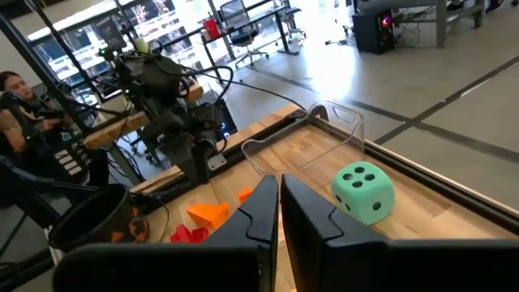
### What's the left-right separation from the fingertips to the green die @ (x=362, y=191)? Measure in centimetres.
My estimate is 15.9 centimetres to the right.

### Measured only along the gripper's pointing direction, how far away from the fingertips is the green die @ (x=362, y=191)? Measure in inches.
I'd say 11.0 inches.

